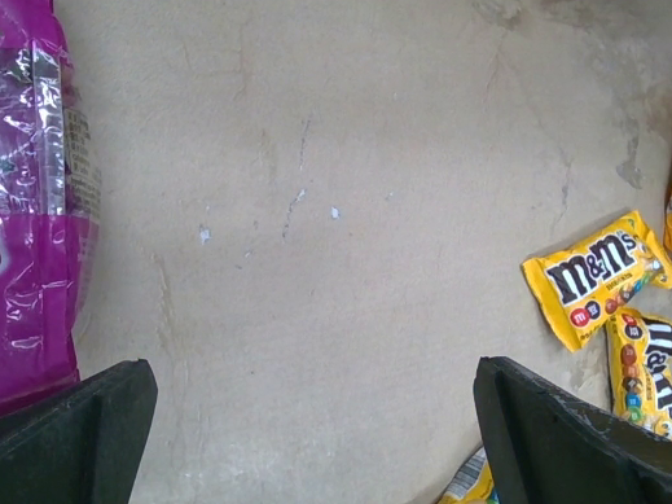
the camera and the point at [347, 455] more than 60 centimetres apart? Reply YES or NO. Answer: NO
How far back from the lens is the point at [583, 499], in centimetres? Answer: roughly 8.5 centimetres
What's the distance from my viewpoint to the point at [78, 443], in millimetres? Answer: roughly 106 millimetres
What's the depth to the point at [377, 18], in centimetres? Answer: roughly 31.8 centimetres
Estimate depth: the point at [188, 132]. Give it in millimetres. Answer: roughly 258 millimetres
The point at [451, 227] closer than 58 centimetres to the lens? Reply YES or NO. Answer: YES
